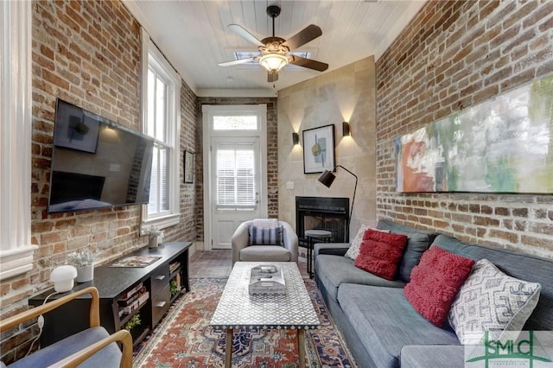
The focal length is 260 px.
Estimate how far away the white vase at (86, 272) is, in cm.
176.7
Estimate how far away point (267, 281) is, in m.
1.996
